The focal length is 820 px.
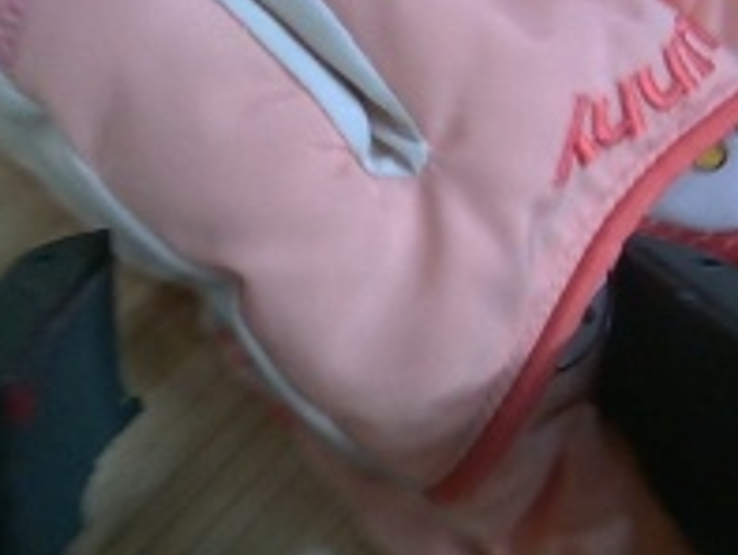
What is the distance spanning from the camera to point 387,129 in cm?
9.2

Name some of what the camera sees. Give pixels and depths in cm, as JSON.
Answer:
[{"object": "glove", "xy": [339, 58], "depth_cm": 9.2}]

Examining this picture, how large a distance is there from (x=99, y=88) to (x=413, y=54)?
35 mm

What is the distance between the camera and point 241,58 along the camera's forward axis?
88 millimetres

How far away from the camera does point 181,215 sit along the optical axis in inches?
3.43

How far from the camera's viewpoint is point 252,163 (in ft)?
0.286

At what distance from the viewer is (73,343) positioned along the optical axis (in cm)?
7.9

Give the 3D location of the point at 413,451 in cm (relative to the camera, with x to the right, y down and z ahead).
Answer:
(0.5, 1.9, 9.2)

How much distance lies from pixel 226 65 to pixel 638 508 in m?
0.070

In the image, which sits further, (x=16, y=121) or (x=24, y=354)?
(x=16, y=121)

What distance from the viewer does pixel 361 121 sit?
92mm

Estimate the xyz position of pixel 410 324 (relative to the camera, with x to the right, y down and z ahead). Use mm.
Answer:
(4, 5, 89)

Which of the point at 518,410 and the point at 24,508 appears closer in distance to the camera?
the point at 24,508

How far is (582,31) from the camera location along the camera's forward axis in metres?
0.092

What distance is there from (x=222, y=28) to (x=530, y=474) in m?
0.063

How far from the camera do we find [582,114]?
0.089 metres
